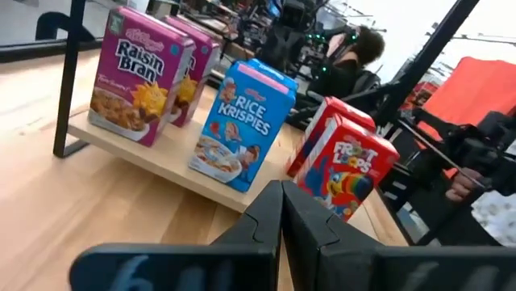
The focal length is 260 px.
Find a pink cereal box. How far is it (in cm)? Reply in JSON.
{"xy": [147, 48], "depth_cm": 25.3}
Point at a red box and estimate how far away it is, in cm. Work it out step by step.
Pixel: (351, 158)
Opposite edges: (316, 143), (373, 186)
Span in pixels = √((373 - 316)² + (186 - 143)²) = 71 px
Actual span ≈ 7.9 cm
Depth = focal length · actual span / span in pixels = 260 · 7.9 / 71 = 28.9 cm
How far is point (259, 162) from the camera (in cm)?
29.1
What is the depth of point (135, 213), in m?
0.273
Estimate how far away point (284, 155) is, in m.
0.451
